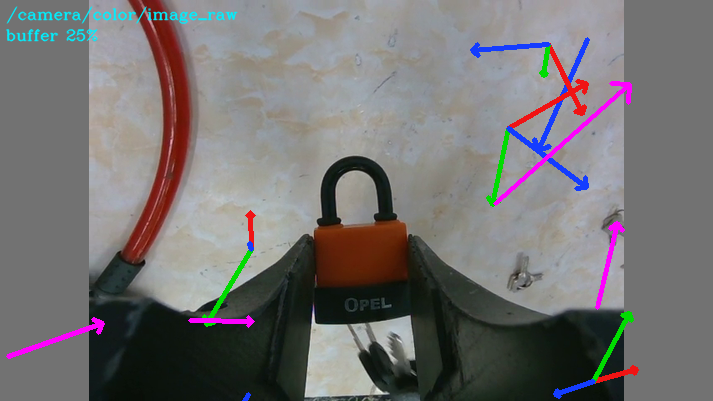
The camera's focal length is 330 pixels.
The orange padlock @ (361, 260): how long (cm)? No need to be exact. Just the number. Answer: 7
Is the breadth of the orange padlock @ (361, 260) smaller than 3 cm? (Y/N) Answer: N
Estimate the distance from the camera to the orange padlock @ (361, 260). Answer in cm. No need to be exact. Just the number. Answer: 14
